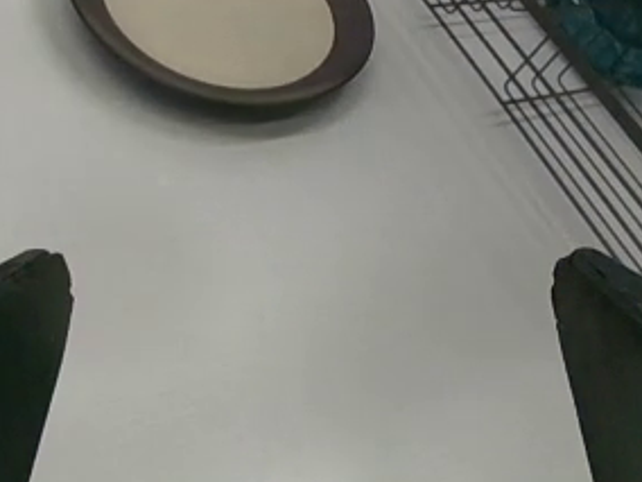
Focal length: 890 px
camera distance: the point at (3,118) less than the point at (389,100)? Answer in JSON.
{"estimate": true}
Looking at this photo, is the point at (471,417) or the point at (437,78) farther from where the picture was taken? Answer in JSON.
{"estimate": "point at (437,78)"}
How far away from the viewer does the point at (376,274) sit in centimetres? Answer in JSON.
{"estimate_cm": 53.9}
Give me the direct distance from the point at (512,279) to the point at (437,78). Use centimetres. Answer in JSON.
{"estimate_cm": 18.1}
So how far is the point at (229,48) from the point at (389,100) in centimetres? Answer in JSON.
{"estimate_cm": 12.2}
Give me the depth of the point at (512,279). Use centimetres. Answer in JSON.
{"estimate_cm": 57.4}
